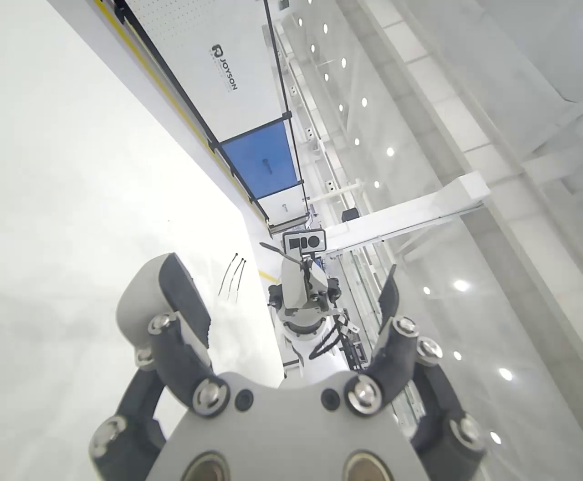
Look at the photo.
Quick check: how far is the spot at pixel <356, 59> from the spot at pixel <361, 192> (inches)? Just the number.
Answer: 95
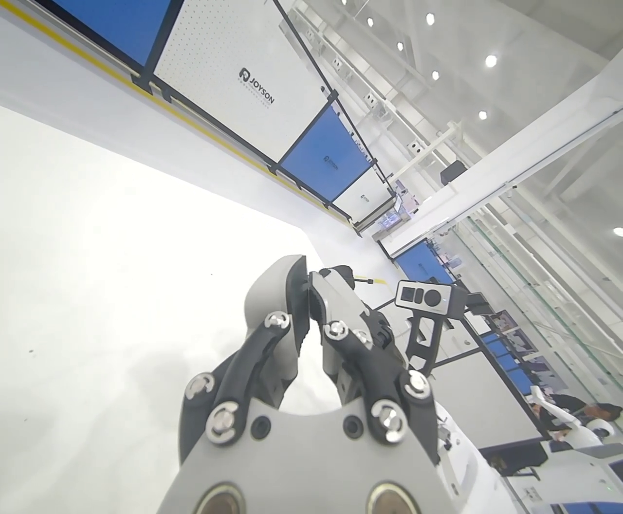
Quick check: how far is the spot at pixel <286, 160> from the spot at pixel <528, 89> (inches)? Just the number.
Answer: 126
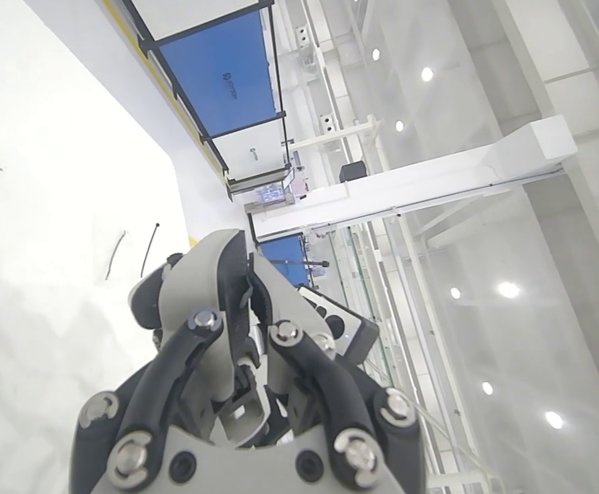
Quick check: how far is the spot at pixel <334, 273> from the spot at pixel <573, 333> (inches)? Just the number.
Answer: 94
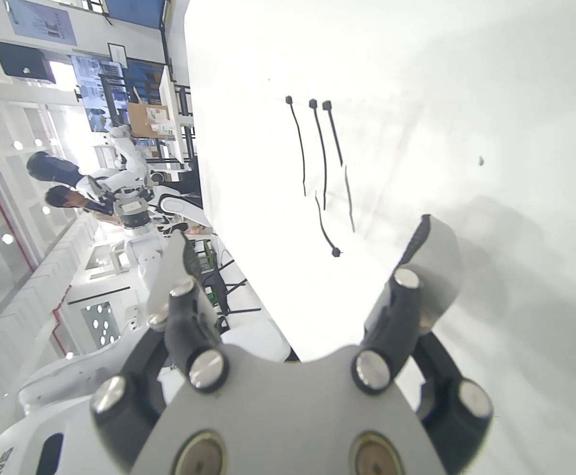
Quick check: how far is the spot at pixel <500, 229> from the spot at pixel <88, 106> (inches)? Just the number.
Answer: 202
